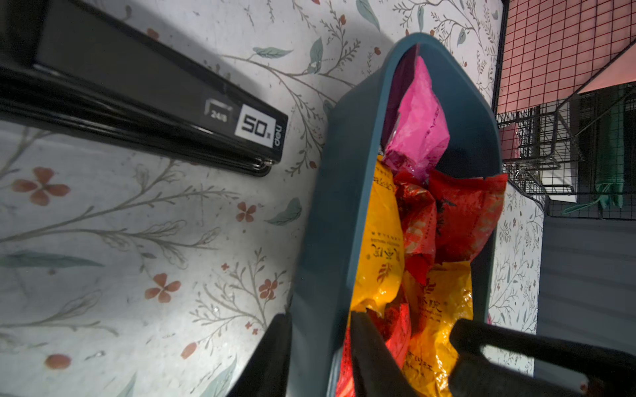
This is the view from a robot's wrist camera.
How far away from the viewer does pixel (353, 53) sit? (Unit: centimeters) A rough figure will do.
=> 18 centimetres
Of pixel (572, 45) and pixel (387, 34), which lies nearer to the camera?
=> pixel (387, 34)
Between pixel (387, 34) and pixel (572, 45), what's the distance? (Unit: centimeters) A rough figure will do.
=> 28 centimetres
